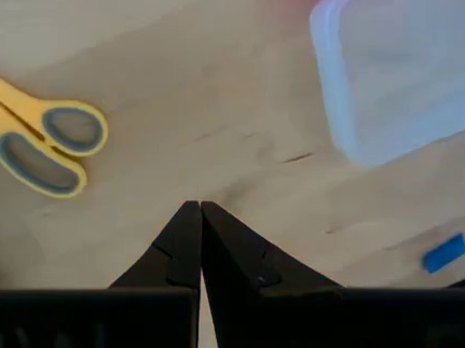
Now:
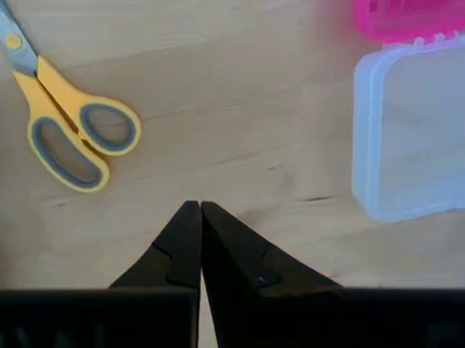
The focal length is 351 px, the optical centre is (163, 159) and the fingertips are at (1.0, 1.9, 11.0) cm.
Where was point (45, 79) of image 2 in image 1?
out of view
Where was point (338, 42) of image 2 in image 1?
out of view
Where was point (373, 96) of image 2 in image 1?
[331, 43]
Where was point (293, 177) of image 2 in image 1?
[271, 140]
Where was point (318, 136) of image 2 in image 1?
[287, 94]
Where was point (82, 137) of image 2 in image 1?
[50, 144]
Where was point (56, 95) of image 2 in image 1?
[14, 107]
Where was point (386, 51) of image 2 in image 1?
out of view
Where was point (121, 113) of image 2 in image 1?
[84, 112]
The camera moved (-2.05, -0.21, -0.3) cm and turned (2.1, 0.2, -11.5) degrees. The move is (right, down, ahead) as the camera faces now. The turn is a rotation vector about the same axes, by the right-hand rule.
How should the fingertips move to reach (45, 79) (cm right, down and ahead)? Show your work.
Match in image 1: out of view, so can't triangulate
Depth ≈ 23.8 cm
Right of the camera = (x − centre x) × depth ÷ focal length = (45 − 163) × 23.8 ÷ 351 = -8.0 cm
Down from the camera = (y − centre y) × depth ÷ focal length = (79 − 159) × 23.8 ÷ 351 = -5.4 cm
From the fingertips = (right, down, depth) − fingertips = (-8.0, -5.4, 23.8) − (1.0, 1.9, 11.0) = (-9.0, -7.3, 12.8) cm
Is that point where the fingertips would close? no
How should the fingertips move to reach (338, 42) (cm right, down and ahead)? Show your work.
Match in image 1: out of view, so can't triangulate
Depth ≈ 25.4 cm
Right of the camera ≈ 12.8 cm
Down from the camera ≈ -8.6 cm
From the fingertips = (right, down, depth) − fingertips = (12.8, -8.6, 25.4) − (1.0, 1.9, 11.0) = (11.8, -10.5, 14.4) cm
Is that point where the fingertips would close? no
